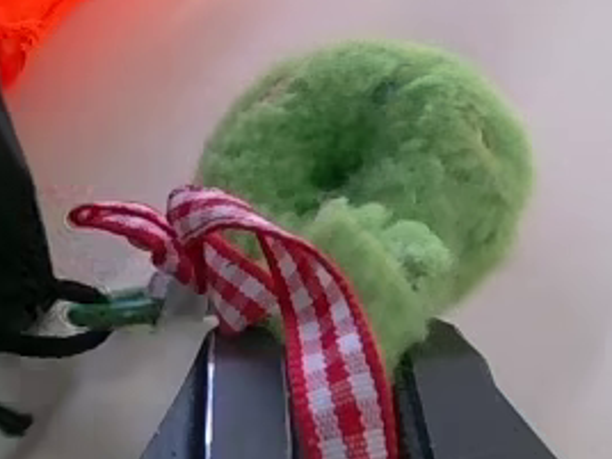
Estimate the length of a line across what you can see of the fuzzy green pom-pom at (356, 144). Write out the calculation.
Real size ≈ 3.3 cm
Edges: (277, 66), (487, 273)
Size in the image = √((487 - 277)² + (273 - 66)²) = 295 px
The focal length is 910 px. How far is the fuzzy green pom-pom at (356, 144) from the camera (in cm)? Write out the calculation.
Distance from the camera = focal length × real size / size in the image = 910 × 3.3 / 295 = 10.2 cm
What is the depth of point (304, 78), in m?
0.101
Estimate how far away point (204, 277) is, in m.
0.085
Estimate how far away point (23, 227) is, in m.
0.117
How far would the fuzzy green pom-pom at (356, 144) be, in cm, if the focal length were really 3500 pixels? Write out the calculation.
Distance from the camera = focal length × real size / size in the image = 3500 × 3.3 / 295 = 39.2 cm
